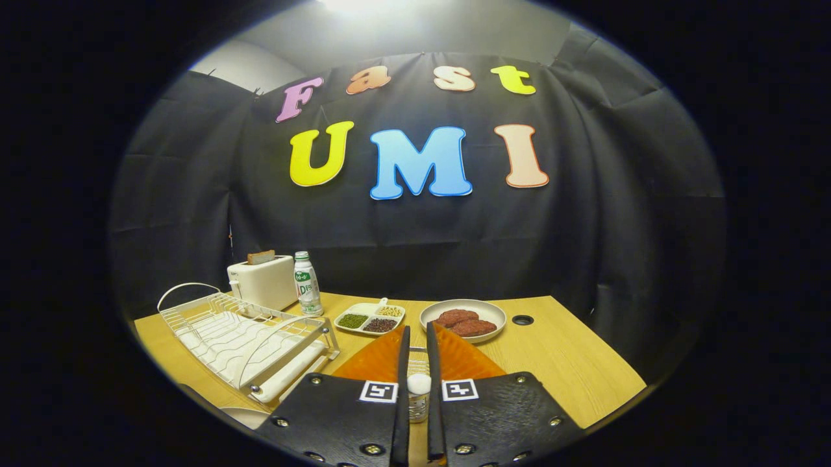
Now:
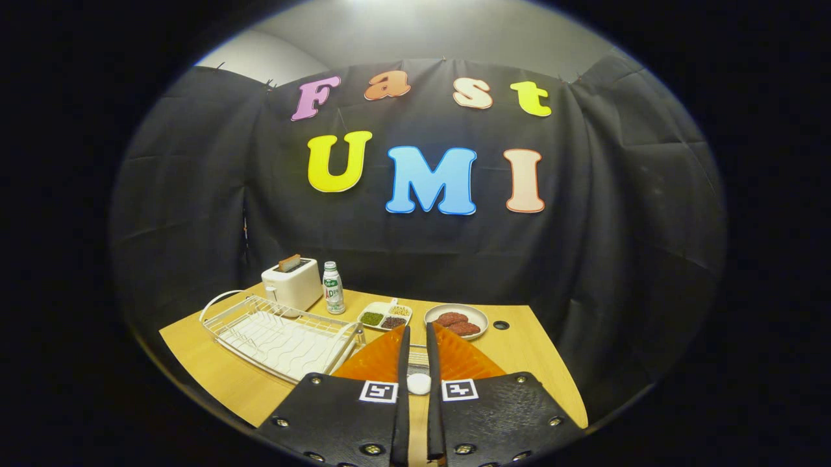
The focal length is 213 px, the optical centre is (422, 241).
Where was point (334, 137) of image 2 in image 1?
[316, 131]
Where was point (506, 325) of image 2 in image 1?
[530, 320]
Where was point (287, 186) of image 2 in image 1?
[270, 185]
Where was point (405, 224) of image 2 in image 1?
[393, 211]
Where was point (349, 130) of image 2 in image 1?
[331, 123]
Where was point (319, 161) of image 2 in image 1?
[300, 155]
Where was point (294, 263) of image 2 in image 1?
[267, 258]
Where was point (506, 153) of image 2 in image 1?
[497, 129]
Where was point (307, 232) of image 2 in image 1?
[288, 231]
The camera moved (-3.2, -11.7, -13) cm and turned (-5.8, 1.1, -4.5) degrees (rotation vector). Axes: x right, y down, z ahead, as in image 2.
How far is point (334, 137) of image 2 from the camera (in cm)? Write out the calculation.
In image 1: (316, 131)
Lens distortion: too large to triangulate
Depth by eye ≈ 76.5 cm
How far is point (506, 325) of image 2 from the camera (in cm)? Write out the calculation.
In image 1: (530, 320)
Lens distortion: too large to triangulate
Depth by eye ≈ 59.1 cm
